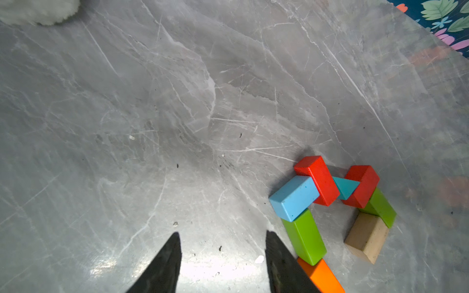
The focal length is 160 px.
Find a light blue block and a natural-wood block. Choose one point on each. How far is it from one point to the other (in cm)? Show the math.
Light blue block: at (297, 194), depth ≈ 20.8 cm
Natural-wood block: at (367, 235), depth ≈ 24.6 cm
Gap in the image plane ≈ 13.9 cm
Depth gap = 24.6 - 20.8 = 3.8 cm
Straight-line distance = √(gap in the image plane² + depth gap²) = √(13.9² + 3.8²) = 14.4 cm
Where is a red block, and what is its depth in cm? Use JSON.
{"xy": [311, 166], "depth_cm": 22.0}
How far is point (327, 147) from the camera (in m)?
0.271
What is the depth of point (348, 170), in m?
0.281
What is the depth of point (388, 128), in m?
0.328
